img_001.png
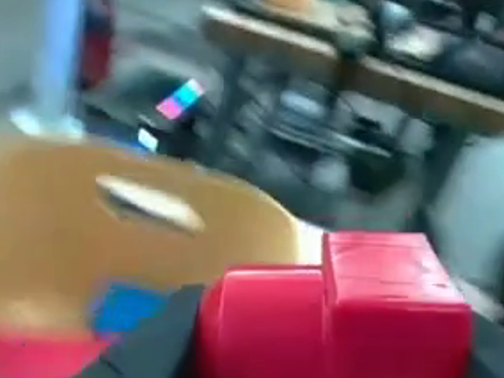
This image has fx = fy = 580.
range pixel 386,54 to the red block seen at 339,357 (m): 1.41
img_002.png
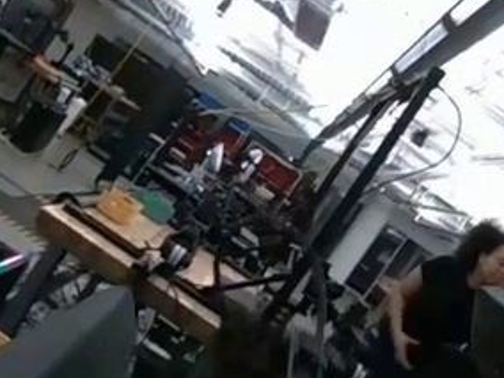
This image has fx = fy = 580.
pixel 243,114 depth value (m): 4.79
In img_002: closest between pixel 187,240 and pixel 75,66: pixel 187,240
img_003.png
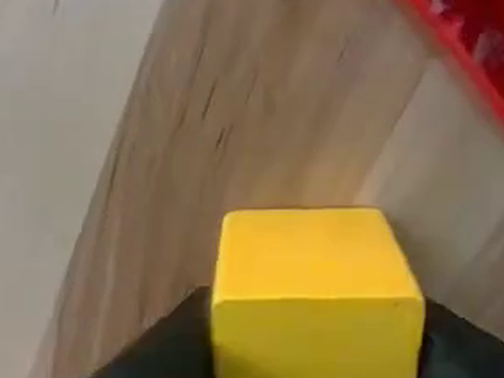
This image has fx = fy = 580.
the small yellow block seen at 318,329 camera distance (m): 0.08
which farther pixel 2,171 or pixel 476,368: pixel 2,171
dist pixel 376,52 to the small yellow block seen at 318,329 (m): 0.05
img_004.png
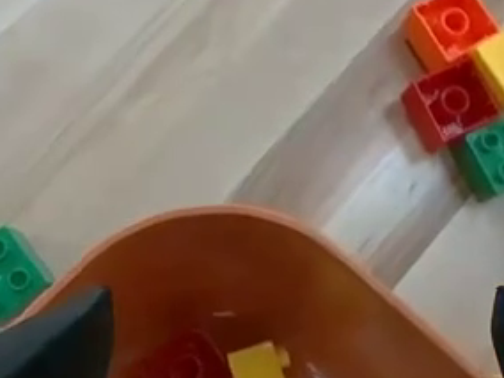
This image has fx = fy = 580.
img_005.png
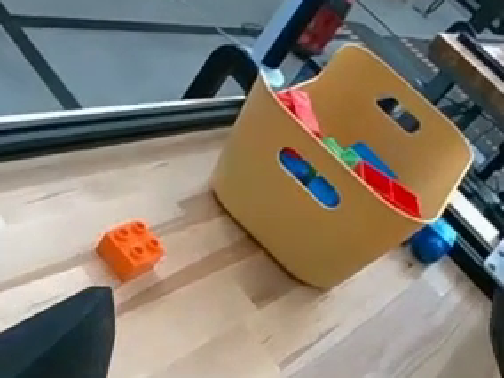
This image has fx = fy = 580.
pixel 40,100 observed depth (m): 1.88
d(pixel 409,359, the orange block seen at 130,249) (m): 0.27
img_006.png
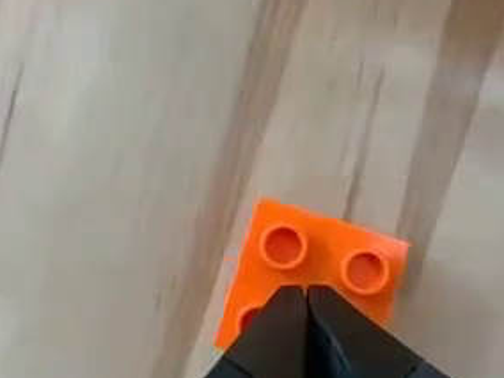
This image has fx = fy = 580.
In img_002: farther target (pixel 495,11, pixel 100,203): pixel 495,11
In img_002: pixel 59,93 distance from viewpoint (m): 5.01
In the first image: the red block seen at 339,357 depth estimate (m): 0.08
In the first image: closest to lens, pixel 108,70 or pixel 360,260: pixel 360,260
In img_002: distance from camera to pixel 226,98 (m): 4.83
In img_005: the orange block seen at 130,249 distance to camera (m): 0.39
